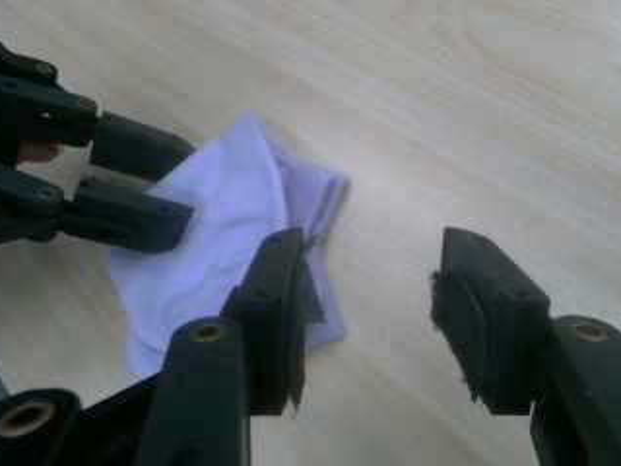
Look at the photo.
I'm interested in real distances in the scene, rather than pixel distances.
The straight-line distance between the point at column 420, row 274 and the point at column 82, row 299 is 149mm.
From the lens, the point at column 420, row 274 is about 152mm away.
The distance between the lens and the point at column 191, row 68 is 227mm.
